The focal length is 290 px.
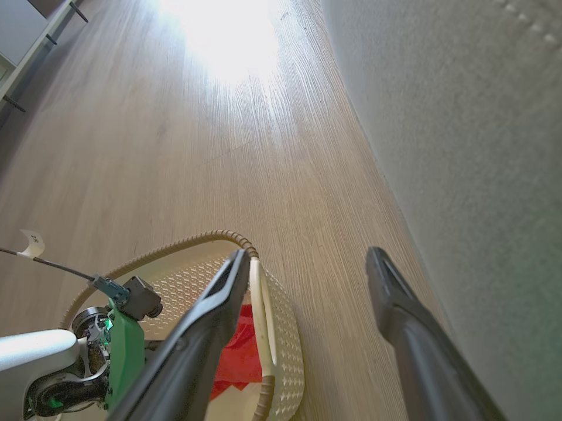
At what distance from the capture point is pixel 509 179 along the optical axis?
90mm

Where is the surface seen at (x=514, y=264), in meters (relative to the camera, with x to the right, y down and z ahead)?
(0.086, 0.020, 0.099)

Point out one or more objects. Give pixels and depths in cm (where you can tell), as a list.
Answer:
- seat (545, 175): 7.6 cm
- basket (187, 242)

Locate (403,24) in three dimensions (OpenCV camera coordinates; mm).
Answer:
(61, -94, 139)

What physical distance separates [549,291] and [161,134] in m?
0.905

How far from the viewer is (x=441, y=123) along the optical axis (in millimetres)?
124

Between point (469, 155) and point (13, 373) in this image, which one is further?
point (13, 373)

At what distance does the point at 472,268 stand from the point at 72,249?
0.862 meters

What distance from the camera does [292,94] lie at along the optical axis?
677 mm

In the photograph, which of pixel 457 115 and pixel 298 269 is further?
pixel 298 269

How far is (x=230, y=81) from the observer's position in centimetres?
83.2

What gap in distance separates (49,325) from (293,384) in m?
0.629

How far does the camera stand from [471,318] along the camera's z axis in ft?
0.517

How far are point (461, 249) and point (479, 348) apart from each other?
66mm

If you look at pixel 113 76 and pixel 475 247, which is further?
pixel 113 76

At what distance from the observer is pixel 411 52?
0.449ft

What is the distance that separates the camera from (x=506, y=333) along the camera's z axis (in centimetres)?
11.9

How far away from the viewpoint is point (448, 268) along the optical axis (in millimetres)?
171
